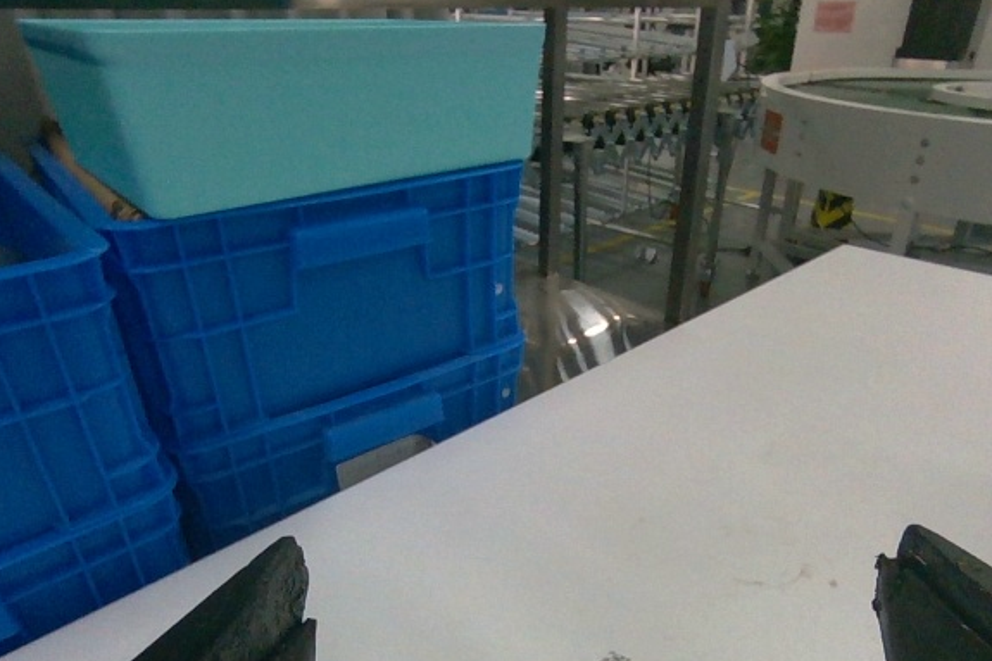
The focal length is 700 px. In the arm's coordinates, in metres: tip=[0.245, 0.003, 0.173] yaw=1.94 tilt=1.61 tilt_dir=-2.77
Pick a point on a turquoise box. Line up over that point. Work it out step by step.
Turquoise box: at (283, 106)
Spot straight below the gripper: below the image
Error right in the image: about -0.165 m
Error up in the image: about 0.386 m
Image right, in the arm's axes = (cos(yaw), sin(yaw)) = (cos(1.94), sin(1.94)) = (-0.361, 0.933)
Image up, in the arm's axes = (-sin(yaw), cos(yaw)) = (-0.933, -0.361)
Move = error right * image right + error up * image up = -0.165 * (-0.361, 0.933) + 0.386 * (-0.933, -0.361) = (-0.301, -0.293) m
New position = tip + move = (0.245, 0.003) + (-0.301, -0.293) = (-0.056, -0.290) m
Length of the move = sqrt((-0.301)^2 + (-0.293)^2) = 0.420 m
Lined up to begin with (within 0.02 m)? 0.420 >= 0.02, so no
